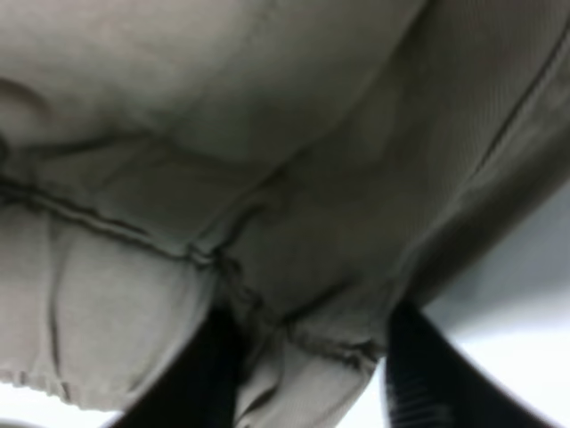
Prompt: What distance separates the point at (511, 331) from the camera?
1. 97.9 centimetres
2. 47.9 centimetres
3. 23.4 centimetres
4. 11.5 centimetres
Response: 4

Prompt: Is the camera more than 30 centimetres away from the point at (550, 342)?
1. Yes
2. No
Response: 2

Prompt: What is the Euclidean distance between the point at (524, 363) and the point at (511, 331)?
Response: 0.9 centimetres

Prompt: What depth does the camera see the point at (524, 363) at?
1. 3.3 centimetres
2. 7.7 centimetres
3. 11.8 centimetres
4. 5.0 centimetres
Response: 3

